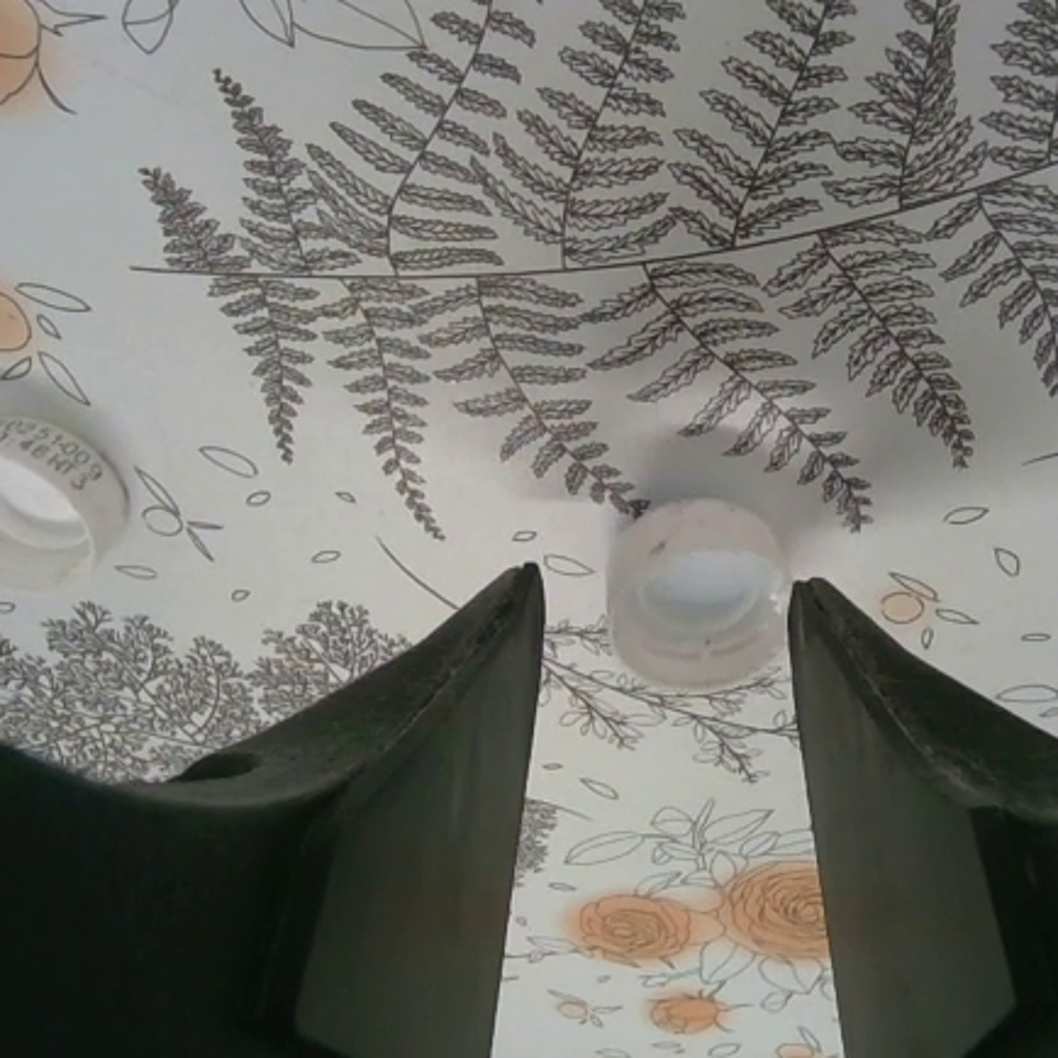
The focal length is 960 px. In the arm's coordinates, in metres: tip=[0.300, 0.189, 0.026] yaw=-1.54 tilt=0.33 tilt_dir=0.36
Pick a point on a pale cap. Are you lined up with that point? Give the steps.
Pale cap: at (700, 588)
Spot straight below the gripper: (671, 554)
Offset right in the image ≈ 0.005 m
Offset up in the image ≈ -0.005 m
Image right, in the arm's axes = (cos(yaw), sin(yaw)) = (cos(-1.54), sin(-1.54)) = (0.031, -1.000)
Image up, in the arm's axes = (-sin(yaw), cos(yaw)) = (1.000, 0.031)
Move = offset right · image right + offset up · image up = 0.005 · (0.031, -1.000) + (-0.005) · (1.000, 0.031) = (-0.005, -0.005) m
Target = tip + move = (0.300, 0.189) + (-0.005, -0.005) = (0.295, 0.184) m
Length of the move = √((-0.005)² + (-0.005)²) = 0.007 m
Lined up (within 0.02 m)? 0.007 < 0.02, so yes
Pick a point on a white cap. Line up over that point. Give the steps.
White cap: at (20, 498)
Spot straight below the gripper: (671, 554)
Offset right in the image ≈ -0.116 m
Offset up in the image ≈ 0.002 m
Image right, in the arm's axes = (cos(yaw), sin(yaw)) = (cos(-1.54), sin(-1.54)) = (0.031, -1.000)
Image up, in the arm's axes = (-sin(yaw), cos(yaw)) = (1.000, 0.031)
Move = offset right · image right + offset up · image up = -0.116 · (0.031, -1.000) + 0.002 · (1.000, 0.031) = (-0.002, 0.116) m
Target = tip + move = (0.300, 0.189) + (-0.002, 0.116) = (0.298, 0.305) m
Length of the move = √((-0.002)² + 0.116²) = 0.116 m
Lined up before the move (within 0.02 m)? 0.116 ≥ 0.02, so no
